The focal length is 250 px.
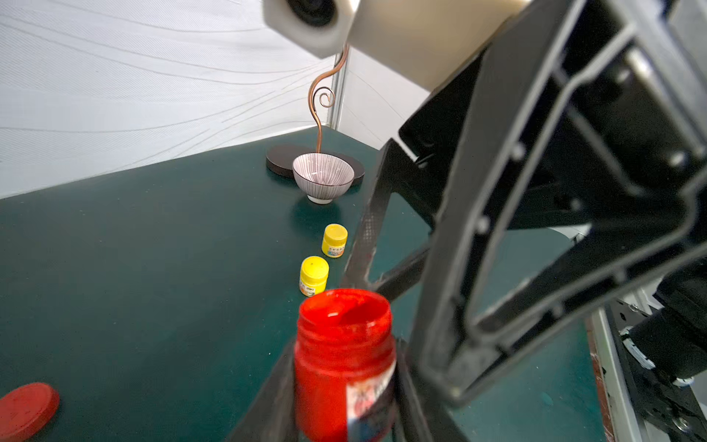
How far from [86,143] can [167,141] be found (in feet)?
0.357

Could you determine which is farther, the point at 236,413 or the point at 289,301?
the point at 289,301

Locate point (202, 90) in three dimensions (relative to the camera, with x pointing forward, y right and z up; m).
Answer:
(0.475, -0.283, 0.222)

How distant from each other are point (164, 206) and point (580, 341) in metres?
0.612

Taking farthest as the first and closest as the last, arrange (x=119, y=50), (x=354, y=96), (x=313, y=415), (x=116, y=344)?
(x=354, y=96) > (x=119, y=50) > (x=116, y=344) > (x=313, y=415)

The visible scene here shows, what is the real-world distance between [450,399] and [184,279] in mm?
306

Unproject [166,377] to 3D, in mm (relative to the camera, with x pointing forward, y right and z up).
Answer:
(212, -157, -132)

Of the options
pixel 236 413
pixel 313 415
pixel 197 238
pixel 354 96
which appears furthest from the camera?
pixel 354 96

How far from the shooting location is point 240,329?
25.5 centimetres

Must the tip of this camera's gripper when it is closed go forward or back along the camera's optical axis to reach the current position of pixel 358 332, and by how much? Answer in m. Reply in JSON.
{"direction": "back", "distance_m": 0.026}

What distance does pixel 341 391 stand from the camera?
67 mm

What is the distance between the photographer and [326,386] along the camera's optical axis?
0.068 metres

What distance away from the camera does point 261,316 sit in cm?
27.1

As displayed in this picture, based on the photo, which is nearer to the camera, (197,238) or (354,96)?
(197,238)

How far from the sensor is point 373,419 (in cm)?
6.9

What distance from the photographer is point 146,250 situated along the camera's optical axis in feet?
1.002

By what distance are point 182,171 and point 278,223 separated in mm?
214

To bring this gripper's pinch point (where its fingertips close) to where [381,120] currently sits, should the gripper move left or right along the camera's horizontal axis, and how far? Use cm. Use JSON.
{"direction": "right", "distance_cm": 9.4}

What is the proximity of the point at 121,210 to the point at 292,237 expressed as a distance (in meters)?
0.237

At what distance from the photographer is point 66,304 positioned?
0.786 ft

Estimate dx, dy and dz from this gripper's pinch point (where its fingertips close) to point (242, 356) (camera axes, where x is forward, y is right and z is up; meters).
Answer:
(0.141, -0.103, -0.077)

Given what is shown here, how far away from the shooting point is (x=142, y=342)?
0.750 feet

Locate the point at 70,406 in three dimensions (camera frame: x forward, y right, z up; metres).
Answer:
(0.187, -0.211, -0.137)

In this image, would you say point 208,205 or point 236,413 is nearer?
point 236,413

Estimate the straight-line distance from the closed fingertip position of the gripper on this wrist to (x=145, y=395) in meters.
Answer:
0.215

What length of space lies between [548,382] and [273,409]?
1.138 feet

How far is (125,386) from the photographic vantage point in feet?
0.662
